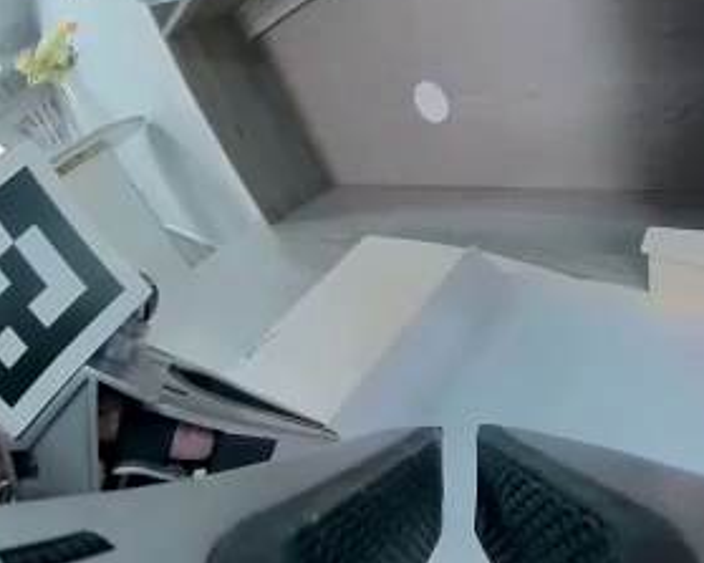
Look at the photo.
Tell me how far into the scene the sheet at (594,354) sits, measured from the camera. 7.7 in
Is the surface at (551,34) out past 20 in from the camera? No
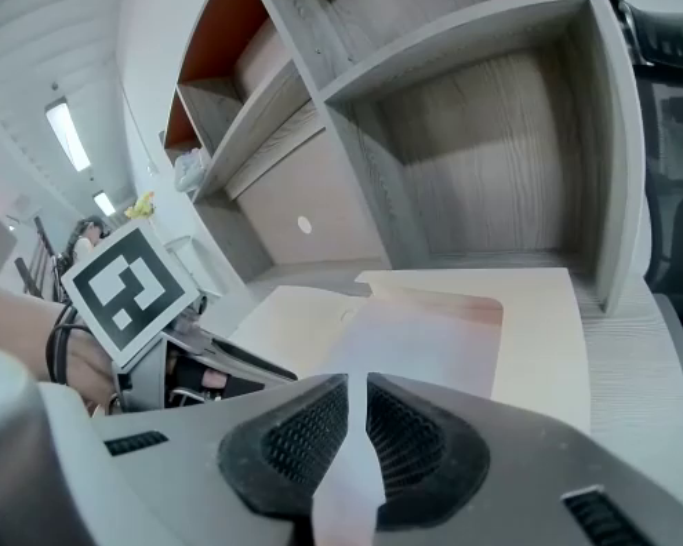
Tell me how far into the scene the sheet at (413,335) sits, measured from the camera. 9.0 in
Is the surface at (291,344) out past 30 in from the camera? No
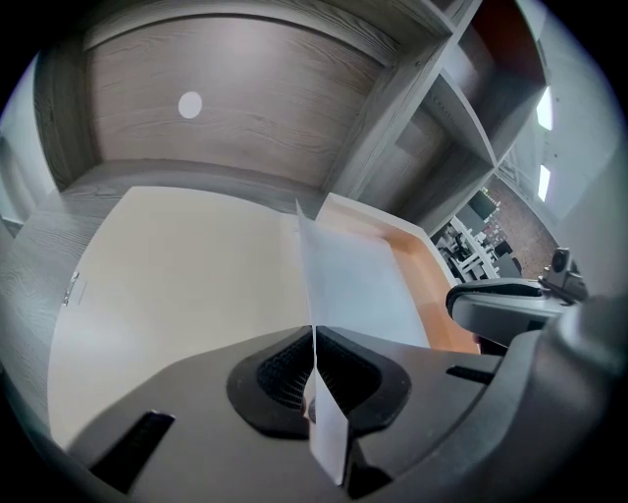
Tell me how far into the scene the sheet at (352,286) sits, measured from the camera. 7.1 in
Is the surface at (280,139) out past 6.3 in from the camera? Yes
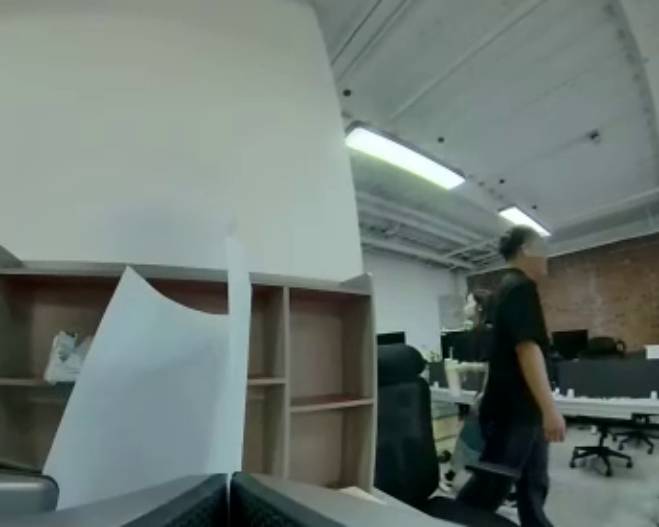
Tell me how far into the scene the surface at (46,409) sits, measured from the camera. 14.1 in
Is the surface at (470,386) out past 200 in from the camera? No
